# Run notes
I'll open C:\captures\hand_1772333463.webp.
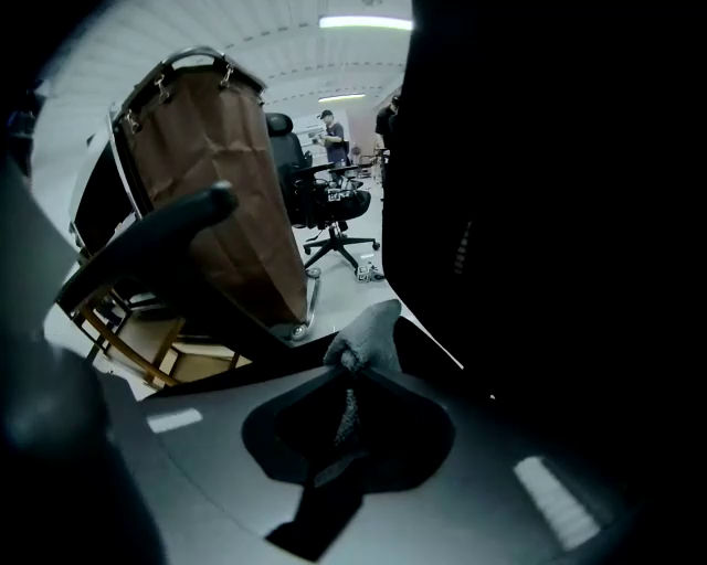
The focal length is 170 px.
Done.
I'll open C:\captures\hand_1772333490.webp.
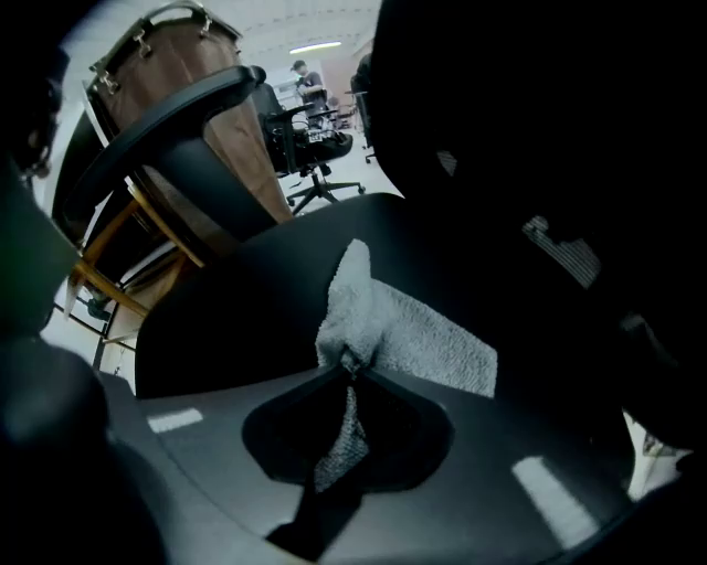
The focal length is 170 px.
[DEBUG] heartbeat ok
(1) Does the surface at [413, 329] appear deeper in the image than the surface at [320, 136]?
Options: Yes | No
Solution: No
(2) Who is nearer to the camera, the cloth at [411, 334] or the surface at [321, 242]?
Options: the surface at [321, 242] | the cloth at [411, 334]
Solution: the cloth at [411, 334]
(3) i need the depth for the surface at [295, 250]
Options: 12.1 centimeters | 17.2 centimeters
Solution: 17.2 centimeters
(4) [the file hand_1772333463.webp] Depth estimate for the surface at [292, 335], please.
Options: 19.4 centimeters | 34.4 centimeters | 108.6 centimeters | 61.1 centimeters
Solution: 61.1 centimeters
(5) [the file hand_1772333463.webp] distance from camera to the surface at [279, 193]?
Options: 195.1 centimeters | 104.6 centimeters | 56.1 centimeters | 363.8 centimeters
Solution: 56.1 centimeters
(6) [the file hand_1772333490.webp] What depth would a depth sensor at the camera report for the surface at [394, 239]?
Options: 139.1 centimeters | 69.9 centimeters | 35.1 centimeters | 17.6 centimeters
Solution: 17.6 centimeters
